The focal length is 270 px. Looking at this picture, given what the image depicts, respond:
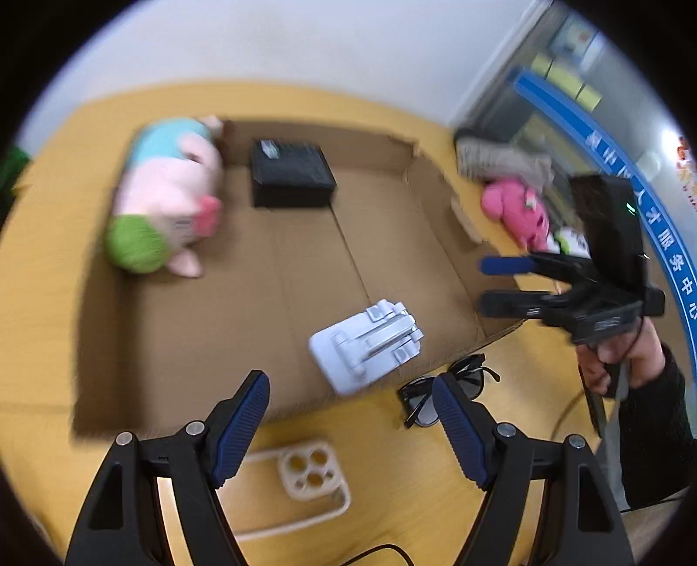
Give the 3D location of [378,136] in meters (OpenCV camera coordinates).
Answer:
(0.047, -0.265, 0.375)

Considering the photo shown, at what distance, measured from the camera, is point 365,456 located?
225 millimetres

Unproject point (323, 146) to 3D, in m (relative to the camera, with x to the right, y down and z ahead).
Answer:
(-0.040, -0.234, 0.359)

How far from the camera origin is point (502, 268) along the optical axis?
0.222 metres

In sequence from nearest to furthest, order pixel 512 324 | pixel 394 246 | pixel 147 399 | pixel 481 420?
pixel 481 420
pixel 147 399
pixel 512 324
pixel 394 246

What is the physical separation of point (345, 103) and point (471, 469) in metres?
0.812

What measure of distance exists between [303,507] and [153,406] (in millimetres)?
156

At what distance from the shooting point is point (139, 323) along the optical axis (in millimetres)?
192

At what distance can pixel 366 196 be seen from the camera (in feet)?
1.276

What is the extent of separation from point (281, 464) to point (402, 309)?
0.189m

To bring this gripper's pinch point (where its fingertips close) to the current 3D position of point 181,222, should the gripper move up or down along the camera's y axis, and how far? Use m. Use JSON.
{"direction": "up", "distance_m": 0.104}

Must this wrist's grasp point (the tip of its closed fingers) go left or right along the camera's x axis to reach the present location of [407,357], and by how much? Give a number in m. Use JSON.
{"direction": "right", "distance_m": 0.057}

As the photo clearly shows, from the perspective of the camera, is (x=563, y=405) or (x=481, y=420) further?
(x=563, y=405)

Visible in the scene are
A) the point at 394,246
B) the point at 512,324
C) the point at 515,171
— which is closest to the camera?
the point at 512,324

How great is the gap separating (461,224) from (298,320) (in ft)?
0.825

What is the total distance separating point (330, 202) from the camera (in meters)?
0.353

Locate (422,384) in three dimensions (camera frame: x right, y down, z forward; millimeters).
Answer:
(73, 84, 253)

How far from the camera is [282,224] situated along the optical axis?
1.003 feet

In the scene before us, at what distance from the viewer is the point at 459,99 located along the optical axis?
74.8 centimetres

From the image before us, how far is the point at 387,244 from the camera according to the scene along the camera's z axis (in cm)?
35.5

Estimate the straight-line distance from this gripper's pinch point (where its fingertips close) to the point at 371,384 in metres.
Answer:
0.116

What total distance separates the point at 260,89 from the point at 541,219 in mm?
764

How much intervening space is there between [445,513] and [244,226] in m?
0.402

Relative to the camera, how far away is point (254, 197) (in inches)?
11.37

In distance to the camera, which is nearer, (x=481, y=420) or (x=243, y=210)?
(x=481, y=420)

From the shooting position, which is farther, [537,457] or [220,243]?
[220,243]

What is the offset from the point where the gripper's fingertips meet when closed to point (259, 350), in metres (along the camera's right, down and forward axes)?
(-0.081, 0.010, 0.100)
